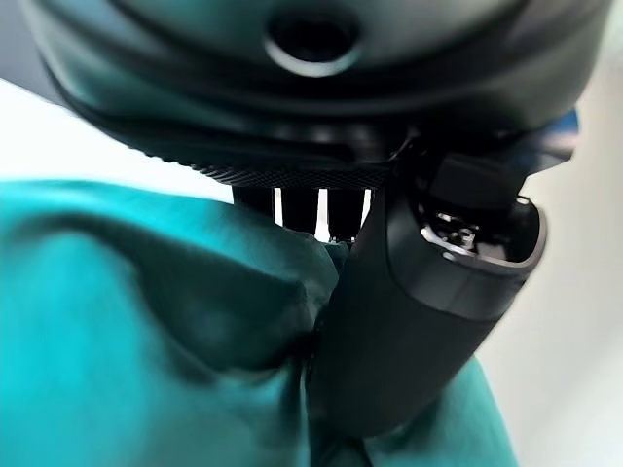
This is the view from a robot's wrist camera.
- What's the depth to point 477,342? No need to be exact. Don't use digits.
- seven centimetres
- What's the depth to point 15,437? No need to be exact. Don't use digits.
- eight centimetres
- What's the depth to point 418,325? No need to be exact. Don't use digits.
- six centimetres
